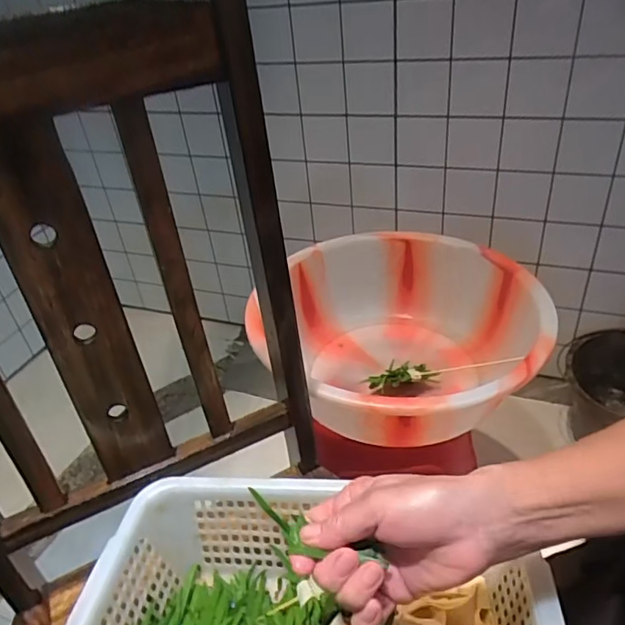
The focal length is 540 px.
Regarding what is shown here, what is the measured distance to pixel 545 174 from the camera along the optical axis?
3.461 ft

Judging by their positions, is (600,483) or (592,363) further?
(592,363)

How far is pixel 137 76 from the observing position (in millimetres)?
381

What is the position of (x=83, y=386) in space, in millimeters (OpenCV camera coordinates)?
(-202, 65, 478)

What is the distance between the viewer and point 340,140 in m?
1.133

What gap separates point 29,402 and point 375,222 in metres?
0.805

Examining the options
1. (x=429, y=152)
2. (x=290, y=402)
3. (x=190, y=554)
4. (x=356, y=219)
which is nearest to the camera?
(x=190, y=554)

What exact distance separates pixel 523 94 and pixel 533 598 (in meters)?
0.834

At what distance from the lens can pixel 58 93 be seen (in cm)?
37.3

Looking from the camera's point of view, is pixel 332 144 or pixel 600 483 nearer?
pixel 600 483

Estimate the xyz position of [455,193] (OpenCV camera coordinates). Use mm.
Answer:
(299, -249, 1134)

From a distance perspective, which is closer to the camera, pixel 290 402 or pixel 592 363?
pixel 290 402

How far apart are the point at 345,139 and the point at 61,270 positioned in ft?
2.690

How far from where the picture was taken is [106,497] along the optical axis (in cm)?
53.4

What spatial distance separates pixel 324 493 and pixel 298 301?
16.87 inches

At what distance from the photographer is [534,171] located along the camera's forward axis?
105.9cm

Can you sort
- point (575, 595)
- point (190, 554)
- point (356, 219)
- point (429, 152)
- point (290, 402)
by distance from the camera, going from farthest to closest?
point (356, 219) → point (429, 152) → point (290, 402) → point (190, 554) → point (575, 595)

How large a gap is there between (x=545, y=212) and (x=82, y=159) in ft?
3.004

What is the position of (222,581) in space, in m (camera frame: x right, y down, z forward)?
(-0.088, 0.264, 0.532)

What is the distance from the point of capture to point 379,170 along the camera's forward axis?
1159 millimetres

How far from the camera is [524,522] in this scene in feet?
1.085

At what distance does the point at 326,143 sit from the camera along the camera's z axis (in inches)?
44.99

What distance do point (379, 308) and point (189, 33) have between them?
619mm
